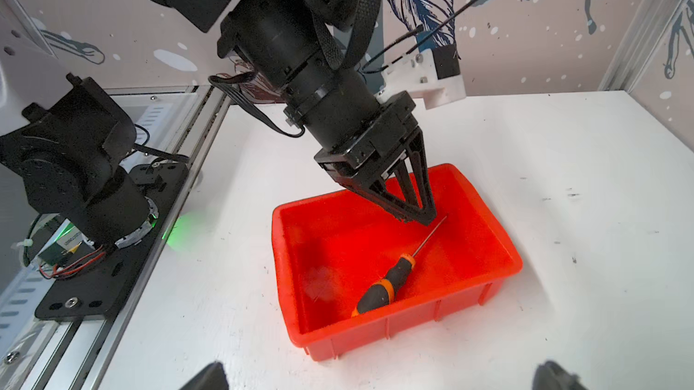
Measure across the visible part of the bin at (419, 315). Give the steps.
True span: about 19.9 cm
Opposite edges: (277, 290), (501, 225)
Apparent span = sqrt((501 - 277)^2 + (290 - 225)^2) = 233 px
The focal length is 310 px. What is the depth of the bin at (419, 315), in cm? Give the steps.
Distance from the camera = focal length * true span / apparent span = 310 * 19.9 / 233 = 26.5 cm
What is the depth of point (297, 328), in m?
0.224
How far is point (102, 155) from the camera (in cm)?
26.8
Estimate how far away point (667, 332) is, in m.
0.282
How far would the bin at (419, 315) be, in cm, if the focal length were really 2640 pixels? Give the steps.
Distance from the camera = focal length * true span / apparent span = 2640 * 19.9 / 233 = 225.5 cm
